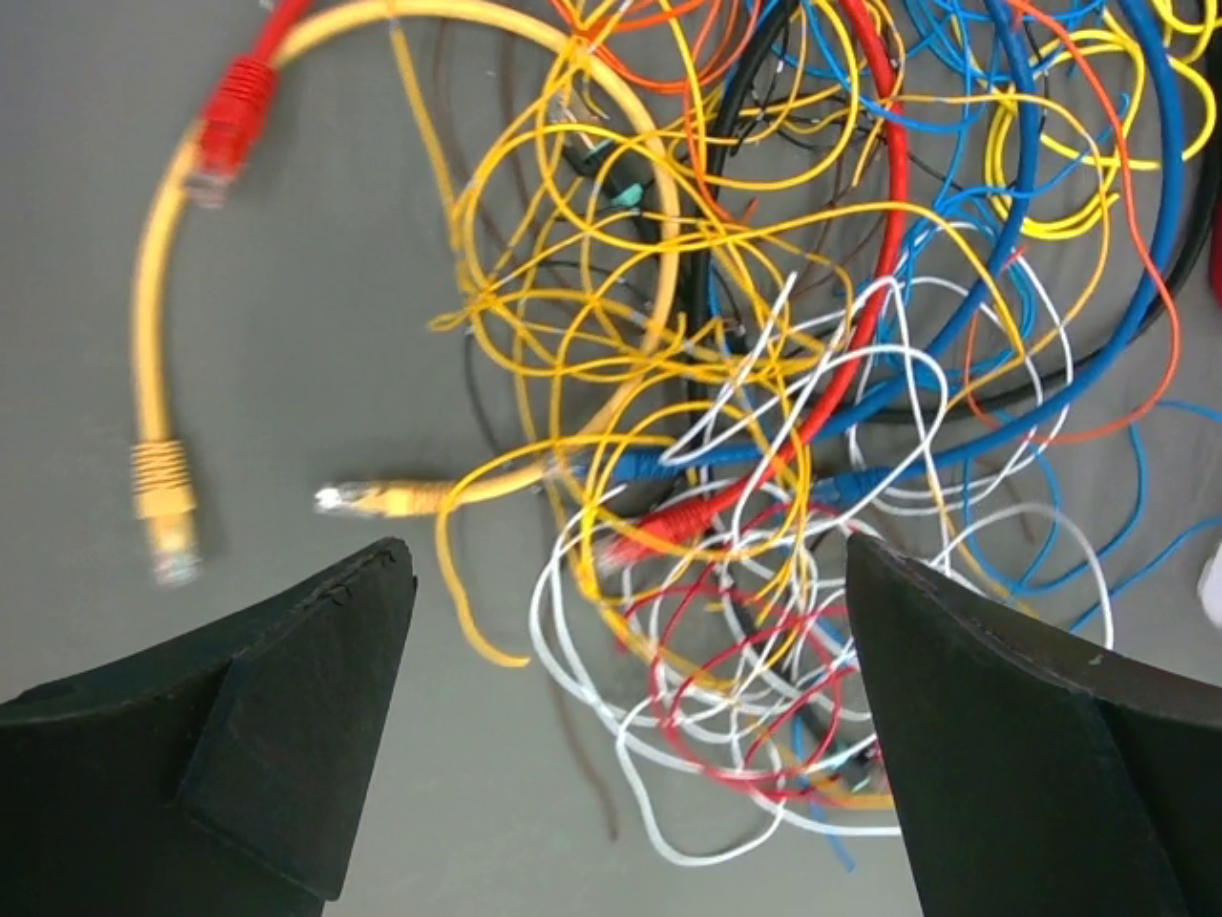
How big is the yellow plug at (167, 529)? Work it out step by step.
Actual size: about 4.4 cm
Edge pixels: (159, 443), (173, 585)
Apparent size = sqrt((173 - 159)^2 + (585 - 443)^2) = 143 px
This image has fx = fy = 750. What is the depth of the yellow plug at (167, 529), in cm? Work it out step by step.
Distance = focal length * actual size / apparent size = 750 * 4.4 / 143 = 23.1 cm
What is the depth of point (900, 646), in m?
0.117
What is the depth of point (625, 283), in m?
0.259
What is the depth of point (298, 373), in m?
0.238
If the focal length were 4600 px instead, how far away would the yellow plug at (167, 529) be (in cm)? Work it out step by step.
Distance = focal length * actual size / apparent size = 4600 * 4.4 / 143 = 141.5 cm
